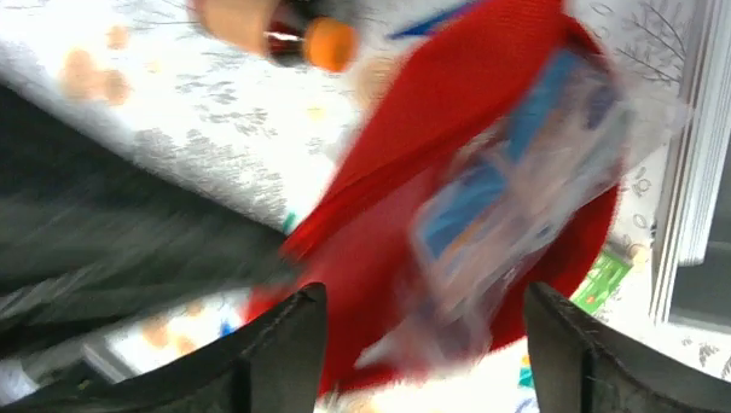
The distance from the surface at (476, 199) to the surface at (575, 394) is 60 mm.
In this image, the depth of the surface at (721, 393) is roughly 65 mm.
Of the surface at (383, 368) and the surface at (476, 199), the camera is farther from the surface at (383, 368).
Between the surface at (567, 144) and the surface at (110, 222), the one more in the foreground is the surface at (110, 222).
